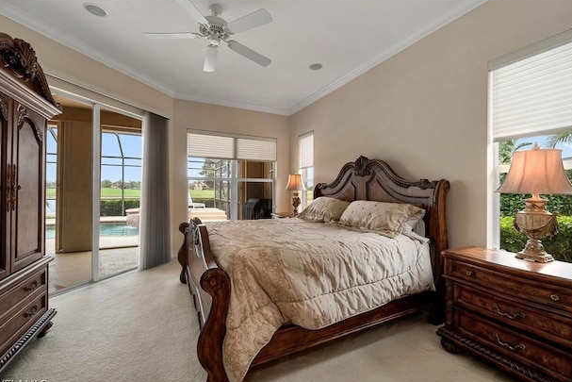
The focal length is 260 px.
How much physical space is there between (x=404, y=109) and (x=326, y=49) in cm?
120

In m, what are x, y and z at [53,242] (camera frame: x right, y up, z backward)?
(-3.11, -0.70, -3.39)

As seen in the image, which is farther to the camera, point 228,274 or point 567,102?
point 567,102

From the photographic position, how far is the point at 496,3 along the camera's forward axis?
2213 mm

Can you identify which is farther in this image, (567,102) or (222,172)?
(222,172)

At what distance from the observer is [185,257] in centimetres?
325

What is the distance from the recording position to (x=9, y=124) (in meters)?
1.65

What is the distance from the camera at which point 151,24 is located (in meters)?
2.71

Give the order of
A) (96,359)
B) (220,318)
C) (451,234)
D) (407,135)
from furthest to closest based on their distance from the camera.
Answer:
(407,135)
(451,234)
(96,359)
(220,318)

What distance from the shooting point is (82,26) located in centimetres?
273

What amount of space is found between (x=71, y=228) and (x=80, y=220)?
19 cm

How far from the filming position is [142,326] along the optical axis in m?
2.28

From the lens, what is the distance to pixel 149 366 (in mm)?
1763

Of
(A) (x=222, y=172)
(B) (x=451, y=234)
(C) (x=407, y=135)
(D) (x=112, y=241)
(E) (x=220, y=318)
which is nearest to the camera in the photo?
(E) (x=220, y=318)

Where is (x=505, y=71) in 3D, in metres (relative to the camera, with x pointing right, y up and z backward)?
(1.86, 1.01, -2.20)

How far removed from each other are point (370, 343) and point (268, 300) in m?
1.06

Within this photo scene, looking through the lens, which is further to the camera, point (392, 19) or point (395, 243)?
point (392, 19)

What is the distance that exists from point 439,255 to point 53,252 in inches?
186

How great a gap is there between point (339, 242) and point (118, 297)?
2645 mm

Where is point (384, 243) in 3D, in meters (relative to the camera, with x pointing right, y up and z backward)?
(0.82, -0.44, -2.15)

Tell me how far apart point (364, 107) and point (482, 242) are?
221 cm

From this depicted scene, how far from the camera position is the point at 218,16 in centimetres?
243

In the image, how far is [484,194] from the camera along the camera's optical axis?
2.26 metres
